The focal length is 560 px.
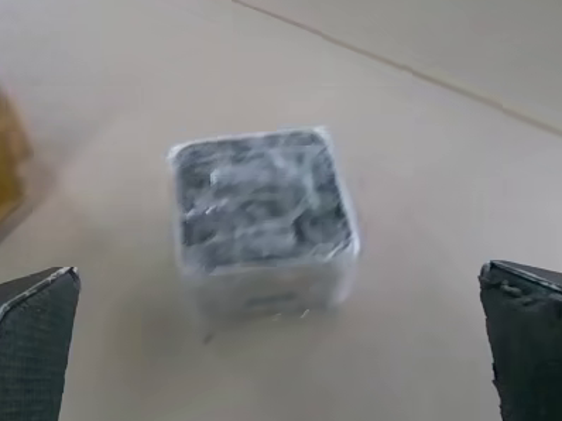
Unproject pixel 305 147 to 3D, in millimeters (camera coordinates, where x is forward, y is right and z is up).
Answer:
(153, 6, 17)

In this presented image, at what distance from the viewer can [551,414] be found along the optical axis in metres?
0.078

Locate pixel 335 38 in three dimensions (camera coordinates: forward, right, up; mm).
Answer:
(216, 20, 64)

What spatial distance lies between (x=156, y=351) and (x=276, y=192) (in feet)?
0.161

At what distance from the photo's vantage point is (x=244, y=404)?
0.408ft

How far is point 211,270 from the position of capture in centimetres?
12.6

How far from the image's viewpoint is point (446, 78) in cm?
20.3

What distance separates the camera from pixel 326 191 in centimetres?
14.2

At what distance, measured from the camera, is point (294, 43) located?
0.214 meters

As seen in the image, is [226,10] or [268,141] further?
[226,10]

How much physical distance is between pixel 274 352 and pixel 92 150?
0.090m

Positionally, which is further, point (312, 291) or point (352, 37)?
point (352, 37)

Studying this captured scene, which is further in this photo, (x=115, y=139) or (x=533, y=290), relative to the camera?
(x=115, y=139)

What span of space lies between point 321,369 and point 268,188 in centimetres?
4.6

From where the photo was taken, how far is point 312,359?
13.3 centimetres

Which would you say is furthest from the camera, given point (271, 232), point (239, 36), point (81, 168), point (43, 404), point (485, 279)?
point (239, 36)

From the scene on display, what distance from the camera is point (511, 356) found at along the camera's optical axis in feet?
0.300

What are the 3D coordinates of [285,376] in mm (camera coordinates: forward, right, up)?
(130, 1, -39)

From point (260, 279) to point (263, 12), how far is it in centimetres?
13.4

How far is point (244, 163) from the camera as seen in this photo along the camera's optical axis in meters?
0.148

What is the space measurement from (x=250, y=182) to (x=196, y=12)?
111 millimetres

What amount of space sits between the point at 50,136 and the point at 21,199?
0.031m

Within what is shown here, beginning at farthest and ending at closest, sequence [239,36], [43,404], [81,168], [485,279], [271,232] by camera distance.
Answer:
[239,36] > [81,168] > [271,232] > [485,279] > [43,404]
